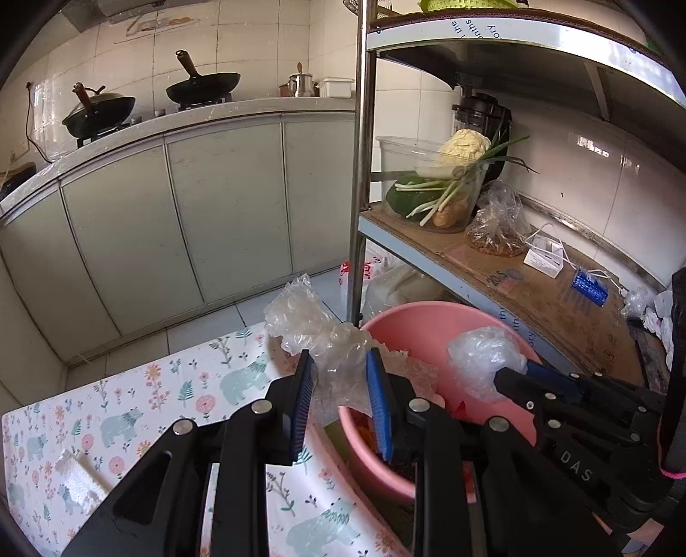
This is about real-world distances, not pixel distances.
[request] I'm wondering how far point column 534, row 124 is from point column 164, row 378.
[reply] The vector from point column 164, row 378 to point column 534, row 124 has a length of 86.9 cm.
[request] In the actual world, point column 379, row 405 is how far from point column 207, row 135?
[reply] The distance from point column 379, row 405 to point column 207, row 135 is 86.5 cm.
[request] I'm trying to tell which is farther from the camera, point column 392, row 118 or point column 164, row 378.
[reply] Comparing how far point column 392, row 118 and point column 164, row 378 are from the camera, the farther is point column 392, row 118.
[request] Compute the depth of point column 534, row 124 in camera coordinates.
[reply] Point column 534, row 124 has a depth from the camera of 42.4 cm.
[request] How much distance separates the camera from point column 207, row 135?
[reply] Point column 207, row 135 lies at roughly 63.2 cm from the camera.
